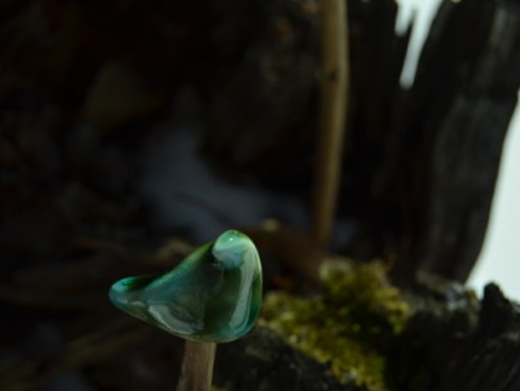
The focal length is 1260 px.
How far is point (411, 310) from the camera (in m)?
0.344
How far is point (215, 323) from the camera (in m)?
0.252
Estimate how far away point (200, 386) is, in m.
0.267
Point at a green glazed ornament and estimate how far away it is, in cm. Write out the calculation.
Pixel: (200, 291)
Edge pixels: (120, 308), (261, 277)
Size in the image = √((261 − 120)² + (308 − 277)²) = 144 px
Actual size ≈ 2.9 cm
Depth = focal length × actual size / size in the image = 1260 × 2.9 / 144 = 25.4 cm
